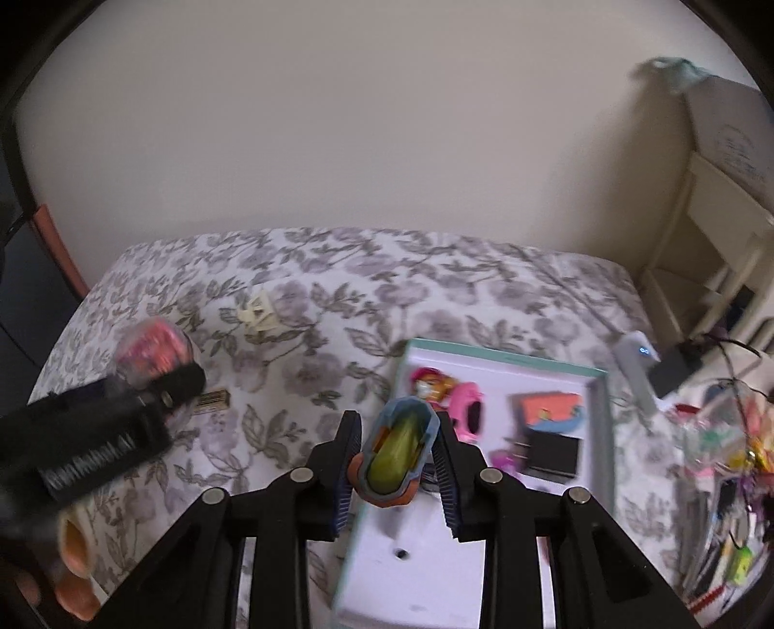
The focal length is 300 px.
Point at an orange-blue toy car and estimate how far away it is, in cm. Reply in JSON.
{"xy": [397, 455], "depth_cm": 9.1}
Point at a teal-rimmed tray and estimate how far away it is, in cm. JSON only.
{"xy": [503, 359], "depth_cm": 30.0}
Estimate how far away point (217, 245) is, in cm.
51.6
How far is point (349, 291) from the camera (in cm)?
39.9
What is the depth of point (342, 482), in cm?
8.1
